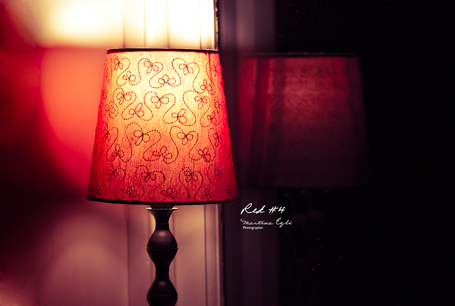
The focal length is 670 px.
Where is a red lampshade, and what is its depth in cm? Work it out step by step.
Location: (162, 130)
Endpoints: (161, 49), (164, 203)
Size in pixels = sqrt((164 - 161)**2 + (203 - 49)**2) = 154 px
True size ~ 20.5 cm
Distance from the camera = focal length * true size / size in pixels = 670 * 20.5 / 154 = 89.2 cm
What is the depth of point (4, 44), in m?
1.028
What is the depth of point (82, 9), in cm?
108.0
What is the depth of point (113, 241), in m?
1.098
